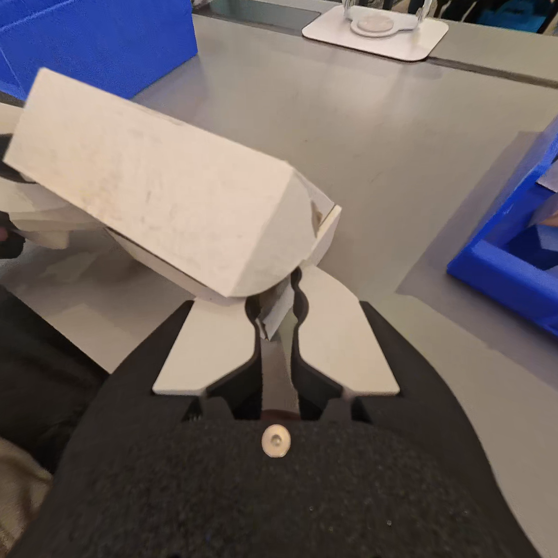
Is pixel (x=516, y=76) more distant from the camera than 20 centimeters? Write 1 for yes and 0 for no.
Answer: 1
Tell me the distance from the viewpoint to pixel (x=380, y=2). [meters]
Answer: 2.118 meters
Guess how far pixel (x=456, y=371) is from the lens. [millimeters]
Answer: 168 millimeters
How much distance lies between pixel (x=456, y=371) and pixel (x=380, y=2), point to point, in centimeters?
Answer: 332.1 centimeters
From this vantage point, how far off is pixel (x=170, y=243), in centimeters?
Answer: 9.2 centimeters
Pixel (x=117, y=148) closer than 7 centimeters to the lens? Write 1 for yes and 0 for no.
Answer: 0
